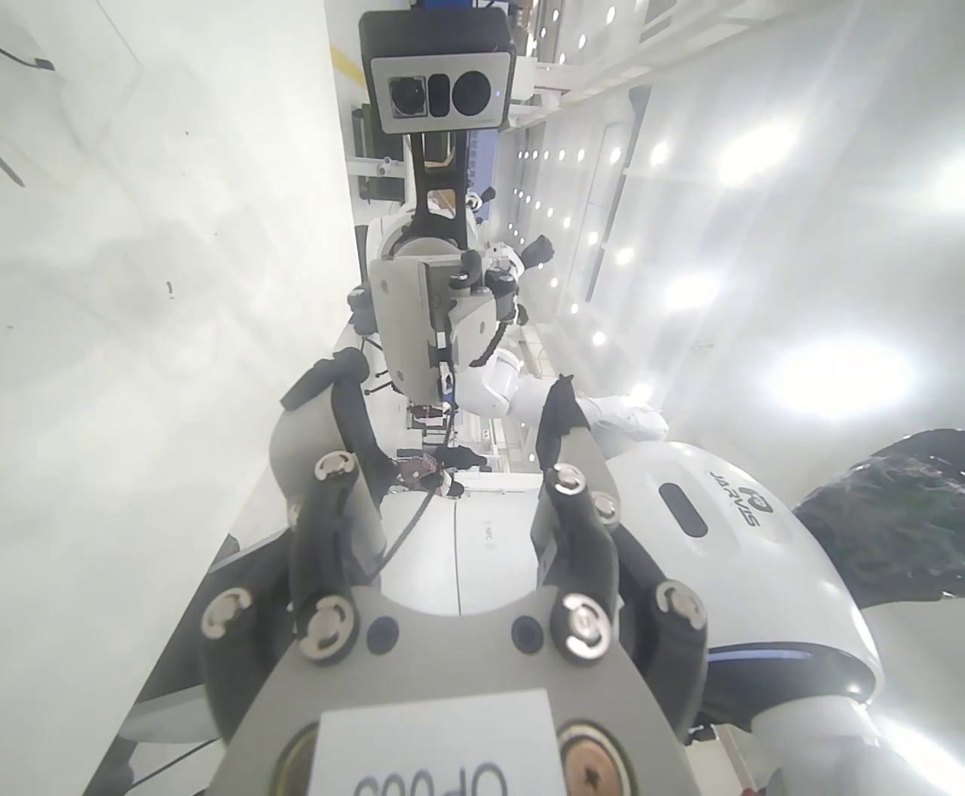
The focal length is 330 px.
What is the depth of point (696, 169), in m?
4.203
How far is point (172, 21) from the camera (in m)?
0.242
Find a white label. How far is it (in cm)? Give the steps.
Position in the image: (494, 745)
Edges: (317, 742), (556, 742)
Apparent size = 556 - 317 = 239 px
Physical size ≈ 3.5 cm
Depth = focal length × physical size / apparent size = 330 × 3.5 / 239 = 4.8 cm
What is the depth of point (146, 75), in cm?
22.3
